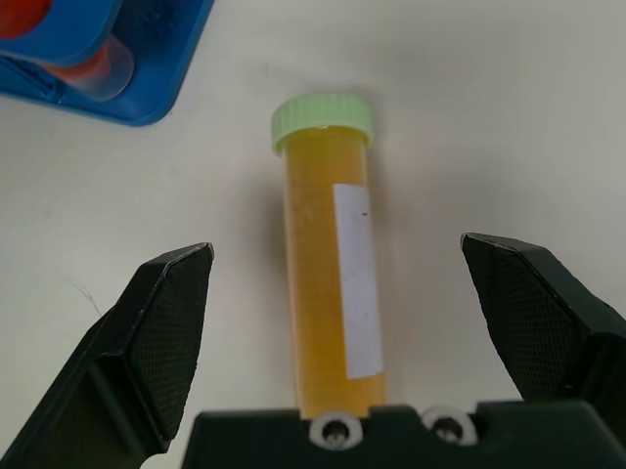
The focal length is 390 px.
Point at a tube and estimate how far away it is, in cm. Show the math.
Location: (332, 283)
Endpoints: (288, 258), (374, 254)
Size in the image = √((374 - 288)² + (258 - 254)²) = 86 px
Actual size ≈ 2.7 cm
Distance = focal length · actual size / size in the image = 390 · 2.7 / 86 = 12.2 cm
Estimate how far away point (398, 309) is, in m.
0.13
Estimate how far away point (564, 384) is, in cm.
6.6
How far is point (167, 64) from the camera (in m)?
0.16
